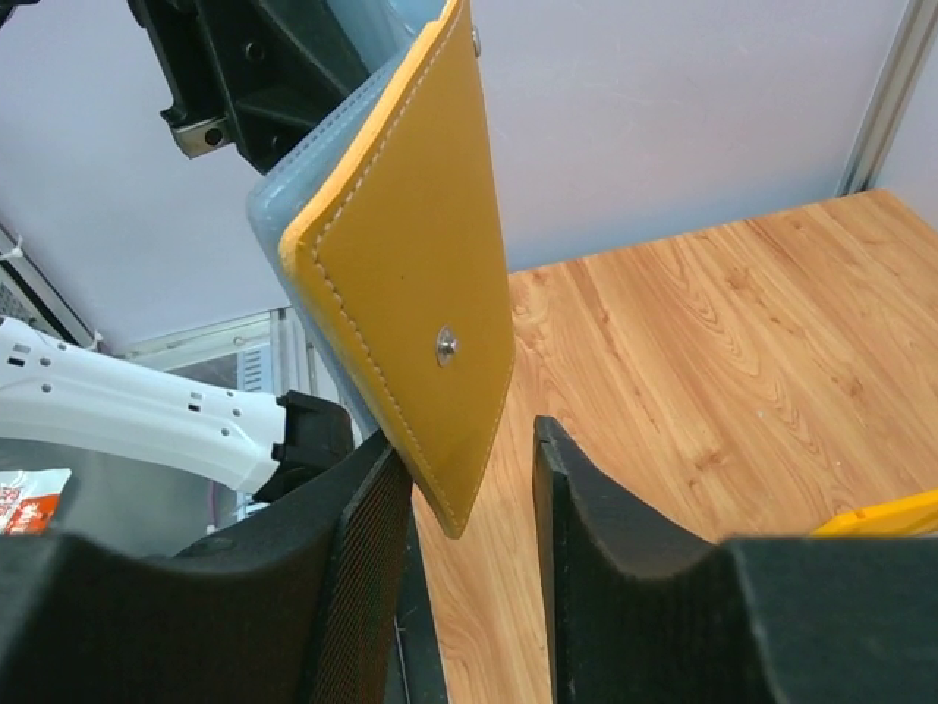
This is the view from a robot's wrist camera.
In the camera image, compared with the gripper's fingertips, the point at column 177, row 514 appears lower.
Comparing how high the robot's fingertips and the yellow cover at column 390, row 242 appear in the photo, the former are lower.
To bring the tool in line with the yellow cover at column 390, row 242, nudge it left.
